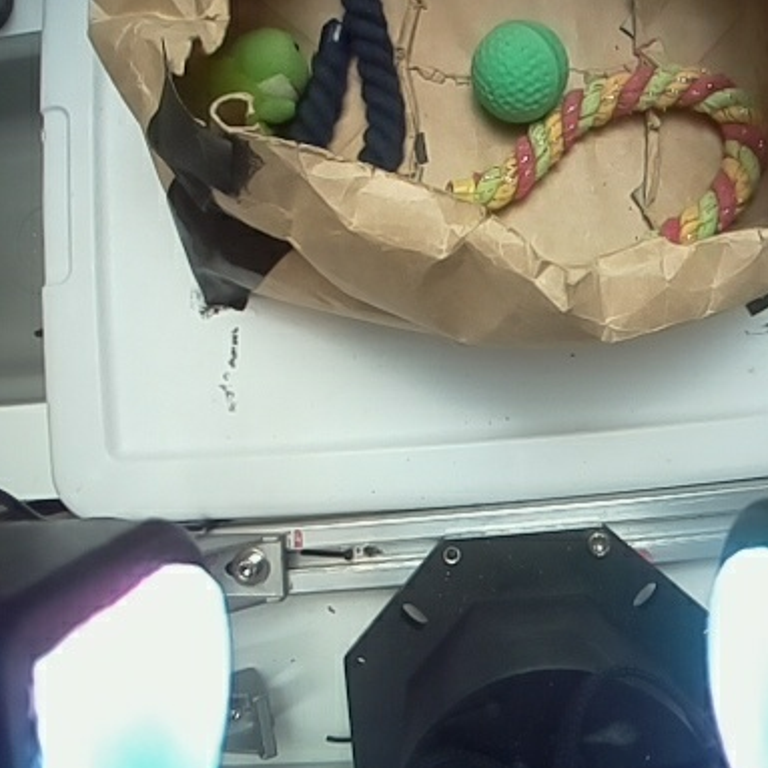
Question: Which side of the paler yellow-green toy, right or left in the camera view, faces away from the green ball? Answer in JSON.
Answer: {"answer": "left"}

Question: Shifting my gaze from the paler yellow-green toy to the green ball in this shot, do my eyes move left or right? Answer in JSON.
Answer: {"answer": "right"}

